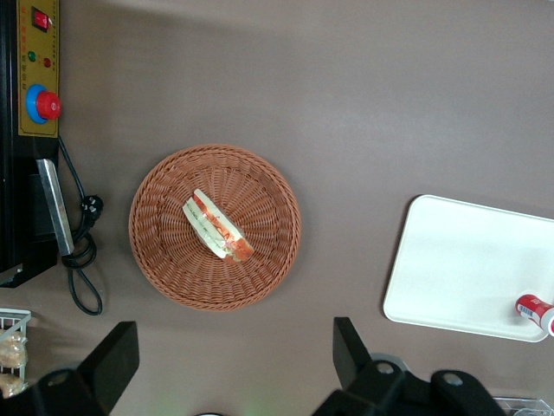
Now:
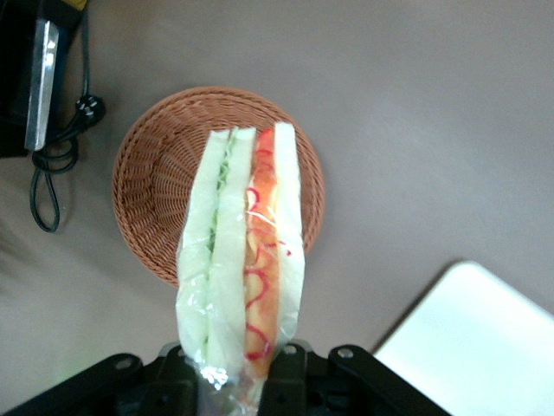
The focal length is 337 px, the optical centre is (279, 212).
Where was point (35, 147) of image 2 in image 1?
[68, 252]
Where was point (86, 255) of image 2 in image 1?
[133, 319]
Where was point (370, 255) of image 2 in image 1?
[347, 222]
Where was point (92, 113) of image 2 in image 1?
[95, 209]
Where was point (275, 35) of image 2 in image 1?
[207, 94]
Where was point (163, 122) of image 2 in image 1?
[152, 192]
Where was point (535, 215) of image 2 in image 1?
[451, 140]
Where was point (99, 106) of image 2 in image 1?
[98, 201]
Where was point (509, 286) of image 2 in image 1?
[458, 199]
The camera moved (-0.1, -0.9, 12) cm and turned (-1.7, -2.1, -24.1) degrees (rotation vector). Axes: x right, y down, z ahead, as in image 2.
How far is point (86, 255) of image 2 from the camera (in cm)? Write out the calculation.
Same point in image 1: (133, 319)
Lens distortion: small
Corrected for the turn = (133, 319) rotated by (1.7, 2.1, 24.1) degrees = (120, 242)
Disparity in x = 120 - 86 = 34 px
Pixels from centre = 120 - 279 = -159 px
Depth = (focal length · move right - pixels from centre · move ahead) / disparity = (337 · (-0.1) - (-159) · 12) / 34 = (-33.7 - (-1908)) / 34 = 1874.3 / 34 = 55.1 cm
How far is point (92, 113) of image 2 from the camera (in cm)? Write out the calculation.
Same point in image 1: (95, 209)
Lens distortion: small
Corrected for the turn = (95, 209) rotated by (1.7, 2.1, 24.1) degrees = (129, 128)
Disparity in x = 129 - 92 = 37 px
Pixels from centre = 129 - 279 = -150 px
Depth = (focal length · move right - pixels from centre · move ahead) / disparity = (337 · (-0.1) - (-150) · 12) / 37 = (-33.7 - (-1800)) / 37 = 1766.3 / 37 = 47.7 cm
